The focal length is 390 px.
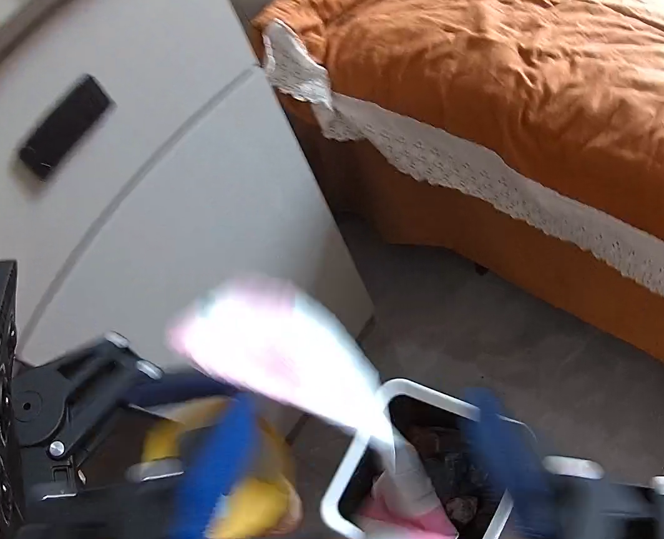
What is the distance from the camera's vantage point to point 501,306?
75.1 cm

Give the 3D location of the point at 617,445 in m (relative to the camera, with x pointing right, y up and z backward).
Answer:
(0.543, -0.330, -0.522)

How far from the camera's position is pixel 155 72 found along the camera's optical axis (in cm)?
24.1

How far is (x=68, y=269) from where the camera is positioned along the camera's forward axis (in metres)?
0.248

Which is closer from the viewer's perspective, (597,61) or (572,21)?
(597,61)

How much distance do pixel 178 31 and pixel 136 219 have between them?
15.5cm

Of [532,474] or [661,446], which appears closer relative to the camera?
[532,474]

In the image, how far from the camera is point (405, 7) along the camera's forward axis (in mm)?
502

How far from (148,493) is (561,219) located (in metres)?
0.470

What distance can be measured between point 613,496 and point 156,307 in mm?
362

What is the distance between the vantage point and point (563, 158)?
35.5cm

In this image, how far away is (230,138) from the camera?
32.8 centimetres

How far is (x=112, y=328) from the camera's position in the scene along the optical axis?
301 mm

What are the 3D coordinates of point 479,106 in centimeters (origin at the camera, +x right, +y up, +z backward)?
(16.6, 19.1, -39.1)

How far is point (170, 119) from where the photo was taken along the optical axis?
271 mm

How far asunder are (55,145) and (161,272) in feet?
0.516

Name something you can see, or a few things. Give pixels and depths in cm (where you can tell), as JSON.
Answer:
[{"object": "white cabinet", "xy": [128, 151], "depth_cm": 25.5}, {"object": "black remote", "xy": [64, 127], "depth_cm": 20.2}, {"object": "blurred tube", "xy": [303, 363]}, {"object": "yellow cup", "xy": [253, 488]}]

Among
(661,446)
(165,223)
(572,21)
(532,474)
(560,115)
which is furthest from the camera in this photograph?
(661,446)
